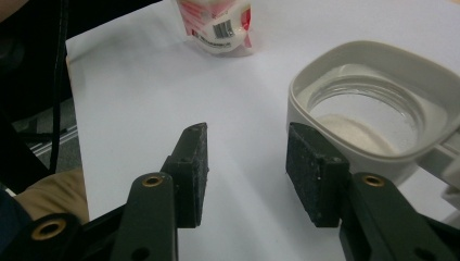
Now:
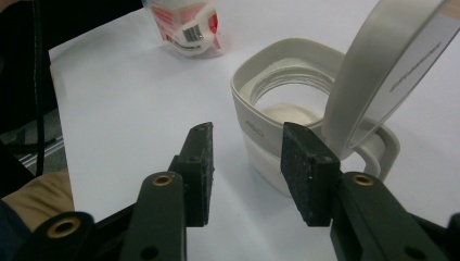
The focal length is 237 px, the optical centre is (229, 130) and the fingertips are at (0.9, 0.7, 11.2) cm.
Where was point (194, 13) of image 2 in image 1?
[227, 7]
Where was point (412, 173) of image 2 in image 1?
out of view
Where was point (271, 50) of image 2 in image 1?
[334, 54]
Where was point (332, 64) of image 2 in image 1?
[413, 75]
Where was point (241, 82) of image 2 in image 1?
[299, 87]
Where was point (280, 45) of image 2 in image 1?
[346, 48]
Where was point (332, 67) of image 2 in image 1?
[412, 79]
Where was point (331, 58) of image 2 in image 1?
[413, 67]
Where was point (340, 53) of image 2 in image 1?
[430, 63]
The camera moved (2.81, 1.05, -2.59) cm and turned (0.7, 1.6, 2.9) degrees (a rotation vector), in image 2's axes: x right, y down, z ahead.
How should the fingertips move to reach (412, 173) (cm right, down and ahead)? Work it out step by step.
Match in image 1: out of view, so can't triangulate
Depth: about 19.9 cm
Right of the camera: about 15.6 cm
Down from the camera: about 3.7 cm
Offset = (right, down, depth) - fingertips = (15.6, 3.7, 19.9) - (0.9, 0.7, 11.2) = (14.7, 3.0, 8.7) cm
If I closed now, would that point be between the fingertips? no
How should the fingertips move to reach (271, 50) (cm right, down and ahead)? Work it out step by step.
Match in image 1: (334, 54)
Lens distortion: small
With the camera's turn undone = (334, 54) rotated by (-0.7, -1.6, -2.9) degrees = (322, 53)
Disparity in x = 322 - 271 = 51 px
Pixels from centre = 322 - 229 = 93 px
Depth = (focal length * move right - pixels from centre * move ahead) / disparity = (237 * 2.81 - 93 * (-2.59)) / 51 = (665.97 - (-240.87)) / 51 = 906.84 / 51 = 17.8 cm
Right of the camera = (x - centre x) * depth / focal length = (271 - 229) * 17.8 / 237 = 3.2 cm
Down from the camera = (y - centre y) * depth / focal length = (50 - 130) * 17.8 / 237 = -6.0 cm
Offset = (right, down, depth) - fingertips = (3.2, -6.0, 17.8) - (0.9, 0.7, 11.2) = (2.3, -6.7, 6.6) cm
If I closed now, would that point be between the fingertips? no
